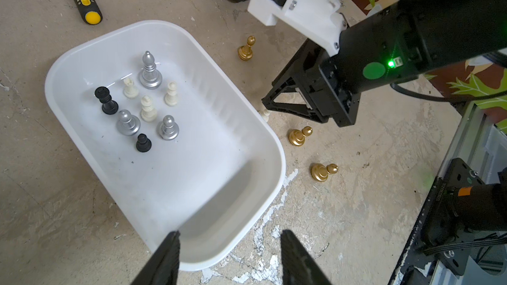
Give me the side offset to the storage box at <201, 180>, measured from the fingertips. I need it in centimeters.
3.9 left
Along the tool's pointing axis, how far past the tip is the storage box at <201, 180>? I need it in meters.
0.142
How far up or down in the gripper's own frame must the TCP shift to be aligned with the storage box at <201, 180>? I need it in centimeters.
8.9 down
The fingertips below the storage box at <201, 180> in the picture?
yes
